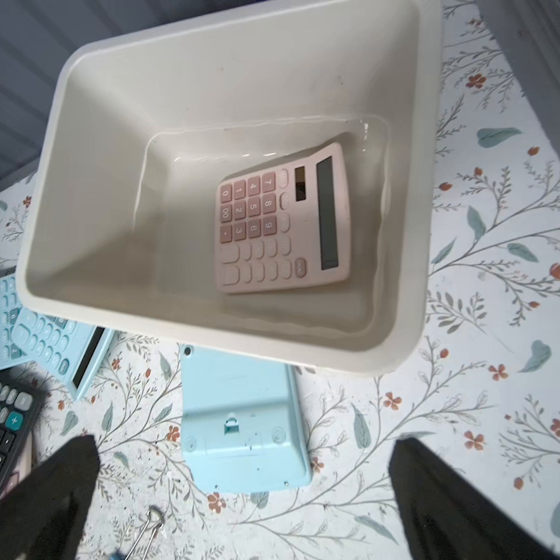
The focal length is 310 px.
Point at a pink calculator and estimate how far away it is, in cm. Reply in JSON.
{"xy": [283, 206], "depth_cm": 31.3}
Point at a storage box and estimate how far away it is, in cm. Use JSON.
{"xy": [187, 101], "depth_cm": 30.0}
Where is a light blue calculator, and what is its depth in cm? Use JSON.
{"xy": [66, 345], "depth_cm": 38.5}
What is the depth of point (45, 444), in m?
0.410
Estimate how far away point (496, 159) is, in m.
0.279
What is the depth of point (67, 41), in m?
0.365
